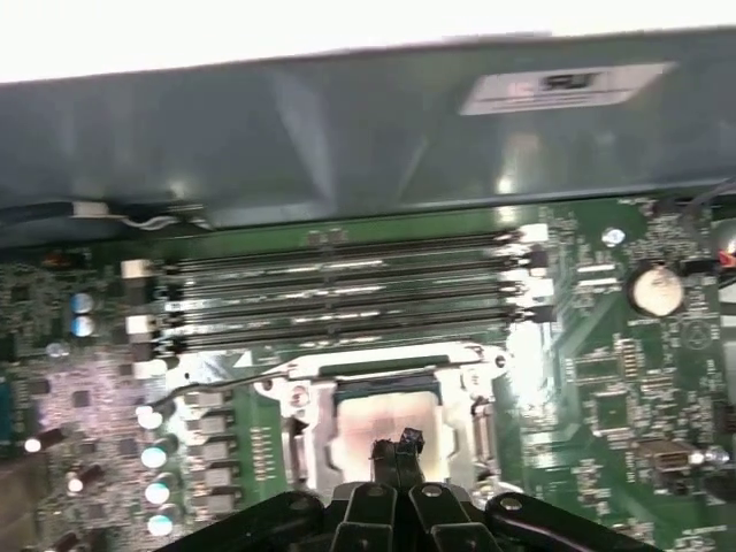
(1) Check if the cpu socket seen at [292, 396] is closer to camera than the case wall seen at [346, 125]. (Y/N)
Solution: N
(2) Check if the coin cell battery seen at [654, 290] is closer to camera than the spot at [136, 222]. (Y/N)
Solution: N
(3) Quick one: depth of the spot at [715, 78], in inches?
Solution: The range from the camera to the spot at [715, 78] is 3.1in.
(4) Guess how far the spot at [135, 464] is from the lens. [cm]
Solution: The depth of the spot at [135, 464] is 18.3cm.
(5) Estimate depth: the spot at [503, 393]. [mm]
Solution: The spot at [503, 393] is at a depth of 187mm.
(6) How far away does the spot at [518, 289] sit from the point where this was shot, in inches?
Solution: Measured from the camera, the spot at [518, 289] is 7.1in away.
